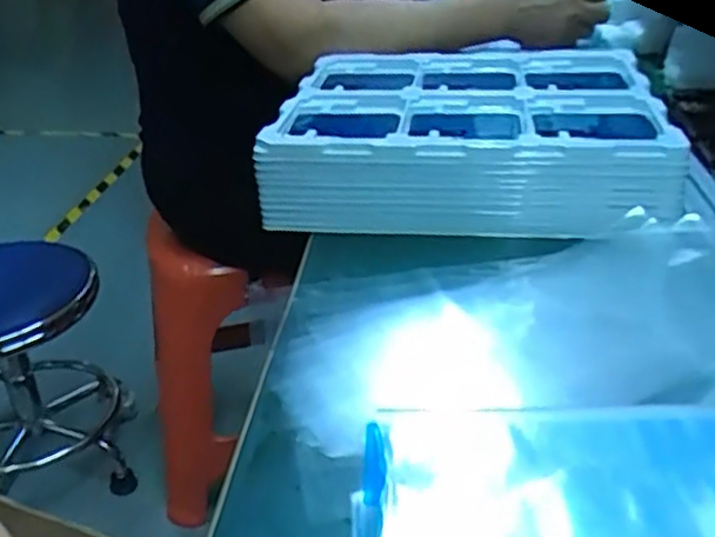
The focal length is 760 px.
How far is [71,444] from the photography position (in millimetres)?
1310

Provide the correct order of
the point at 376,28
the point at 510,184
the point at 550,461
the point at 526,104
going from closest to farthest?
the point at 550,461 < the point at 510,184 < the point at 526,104 < the point at 376,28

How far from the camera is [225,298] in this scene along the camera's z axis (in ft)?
3.57

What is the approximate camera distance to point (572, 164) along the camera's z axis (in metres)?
0.55

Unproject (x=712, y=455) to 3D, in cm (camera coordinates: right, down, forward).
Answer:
(14.3, 7.5, 30.6)

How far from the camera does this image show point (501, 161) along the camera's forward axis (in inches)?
21.59

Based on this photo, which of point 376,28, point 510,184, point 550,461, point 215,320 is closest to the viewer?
point 550,461

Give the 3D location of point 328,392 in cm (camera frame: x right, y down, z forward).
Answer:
(-1.6, 6.9, 41.9)

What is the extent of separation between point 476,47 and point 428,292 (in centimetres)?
37.6

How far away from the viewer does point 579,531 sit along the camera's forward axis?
0.28 meters

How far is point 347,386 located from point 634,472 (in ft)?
0.55

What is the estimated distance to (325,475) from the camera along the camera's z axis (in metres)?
0.37

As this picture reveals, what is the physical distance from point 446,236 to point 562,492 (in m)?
0.30

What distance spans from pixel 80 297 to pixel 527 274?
3.057 feet

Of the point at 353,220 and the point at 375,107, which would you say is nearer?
the point at 353,220

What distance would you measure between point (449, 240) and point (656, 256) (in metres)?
0.15

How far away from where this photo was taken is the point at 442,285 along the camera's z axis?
528 mm

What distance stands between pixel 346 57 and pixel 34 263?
795 millimetres

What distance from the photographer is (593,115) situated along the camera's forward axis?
2.056 feet

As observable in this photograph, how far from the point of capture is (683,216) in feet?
1.80

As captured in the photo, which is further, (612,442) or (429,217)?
(429,217)

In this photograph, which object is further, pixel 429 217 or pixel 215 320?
pixel 215 320

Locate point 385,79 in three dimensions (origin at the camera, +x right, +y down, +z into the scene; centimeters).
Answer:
(2.6, -17.8, 71.5)
